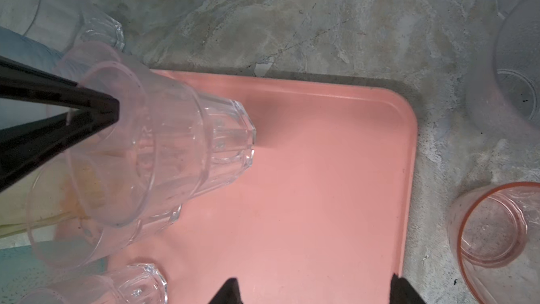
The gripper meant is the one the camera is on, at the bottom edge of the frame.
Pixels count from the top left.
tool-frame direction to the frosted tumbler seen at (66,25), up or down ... up
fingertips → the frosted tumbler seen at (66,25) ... 33.4 centimeters
